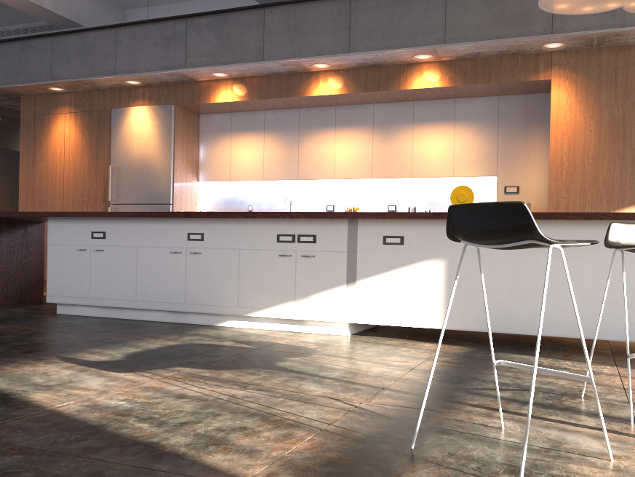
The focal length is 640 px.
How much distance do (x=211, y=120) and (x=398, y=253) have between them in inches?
180

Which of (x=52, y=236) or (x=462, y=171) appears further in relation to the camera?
(x=462, y=171)

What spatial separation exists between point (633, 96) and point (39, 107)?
7441 millimetres

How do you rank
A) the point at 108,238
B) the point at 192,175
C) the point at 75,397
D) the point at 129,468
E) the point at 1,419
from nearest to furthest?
1. the point at 129,468
2. the point at 1,419
3. the point at 75,397
4. the point at 108,238
5. the point at 192,175

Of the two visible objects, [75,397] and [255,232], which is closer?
[75,397]

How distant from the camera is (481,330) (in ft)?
15.1

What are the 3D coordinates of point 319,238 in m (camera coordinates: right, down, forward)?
(0.02, 0.00, 5.10)

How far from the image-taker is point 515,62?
6.61 m

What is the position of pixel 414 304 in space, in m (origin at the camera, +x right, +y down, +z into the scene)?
(0.72, 0.49, 4.80)

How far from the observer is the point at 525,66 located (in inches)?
259

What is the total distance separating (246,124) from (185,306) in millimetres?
3508

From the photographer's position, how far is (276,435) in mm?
2286

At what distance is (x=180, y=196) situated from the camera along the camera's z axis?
8276 mm

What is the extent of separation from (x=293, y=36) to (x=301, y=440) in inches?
221

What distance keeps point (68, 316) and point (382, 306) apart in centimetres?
300

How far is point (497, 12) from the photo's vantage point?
20.4ft

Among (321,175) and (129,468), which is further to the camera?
(321,175)

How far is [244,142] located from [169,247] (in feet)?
10.1

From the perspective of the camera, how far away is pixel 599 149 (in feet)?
20.6

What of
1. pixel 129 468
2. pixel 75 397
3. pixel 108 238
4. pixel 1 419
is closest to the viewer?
pixel 129 468

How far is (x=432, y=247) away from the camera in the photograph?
476 cm

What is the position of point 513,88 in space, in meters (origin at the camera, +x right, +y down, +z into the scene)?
(2.09, -1.59, 6.87)

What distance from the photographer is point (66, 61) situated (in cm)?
821
